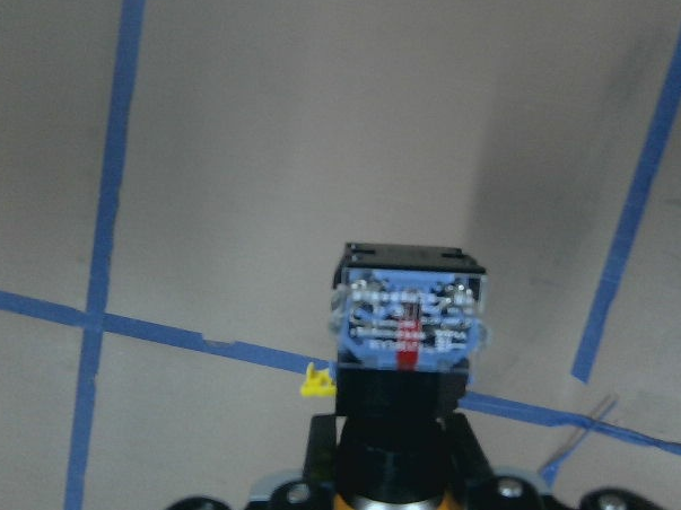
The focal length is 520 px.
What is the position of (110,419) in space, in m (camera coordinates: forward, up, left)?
(0.275, -0.086, 0.120)

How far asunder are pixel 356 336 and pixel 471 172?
5.56 inches

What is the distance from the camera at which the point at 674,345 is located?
0.840 feet

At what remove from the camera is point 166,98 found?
23.9 cm

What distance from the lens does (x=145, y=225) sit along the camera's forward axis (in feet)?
0.83

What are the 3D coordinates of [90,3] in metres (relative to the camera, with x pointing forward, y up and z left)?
(0.232, 0.110, 0.110)

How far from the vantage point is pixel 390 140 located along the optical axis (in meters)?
0.24

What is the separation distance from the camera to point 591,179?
0.789 feet

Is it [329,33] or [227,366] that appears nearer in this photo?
[329,33]

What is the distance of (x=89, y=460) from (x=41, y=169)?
0.504 ft

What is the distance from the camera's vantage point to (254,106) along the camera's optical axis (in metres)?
0.24

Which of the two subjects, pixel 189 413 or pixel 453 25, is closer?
pixel 453 25

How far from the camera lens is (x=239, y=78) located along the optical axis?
9.30 inches

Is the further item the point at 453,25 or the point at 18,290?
the point at 18,290

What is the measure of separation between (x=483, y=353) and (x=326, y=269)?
0.292 feet

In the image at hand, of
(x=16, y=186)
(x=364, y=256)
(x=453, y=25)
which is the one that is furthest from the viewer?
(x=16, y=186)

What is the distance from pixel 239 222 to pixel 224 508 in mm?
160

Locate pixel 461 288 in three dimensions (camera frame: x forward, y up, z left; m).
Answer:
(0.124, -0.008, -0.029)

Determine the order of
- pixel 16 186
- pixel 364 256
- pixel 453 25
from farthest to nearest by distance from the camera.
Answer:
pixel 16 186 → pixel 453 25 → pixel 364 256

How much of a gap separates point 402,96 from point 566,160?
81 millimetres

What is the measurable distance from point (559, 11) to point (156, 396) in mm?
264

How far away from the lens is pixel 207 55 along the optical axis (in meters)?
0.23

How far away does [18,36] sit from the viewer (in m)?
0.24
